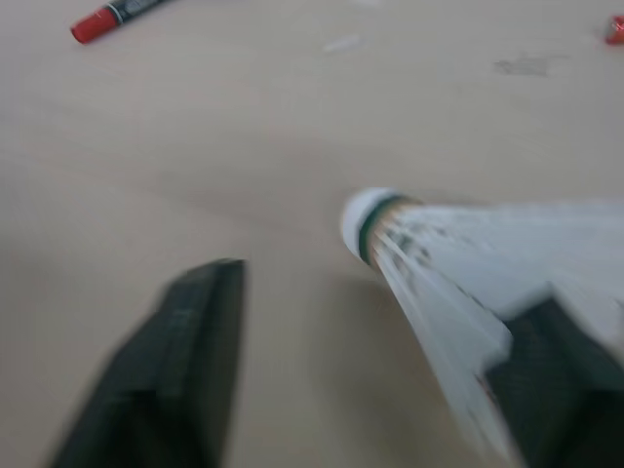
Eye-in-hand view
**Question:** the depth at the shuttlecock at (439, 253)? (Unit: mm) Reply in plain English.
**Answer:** Relative to the camera, the shuttlecock at (439, 253) sits at a depth of 99 millimetres.

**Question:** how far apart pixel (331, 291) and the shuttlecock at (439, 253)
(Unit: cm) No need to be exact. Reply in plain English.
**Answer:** In the real scene, pixel (331, 291) and the shuttlecock at (439, 253) are separated by 4 centimetres, point to point.

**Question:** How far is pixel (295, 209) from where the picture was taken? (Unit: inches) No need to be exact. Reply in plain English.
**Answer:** In camera coordinates, pixel (295, 209) has a depth of 6 inches.

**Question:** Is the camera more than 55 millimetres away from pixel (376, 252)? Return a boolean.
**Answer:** True

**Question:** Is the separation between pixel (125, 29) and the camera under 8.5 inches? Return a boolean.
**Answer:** False

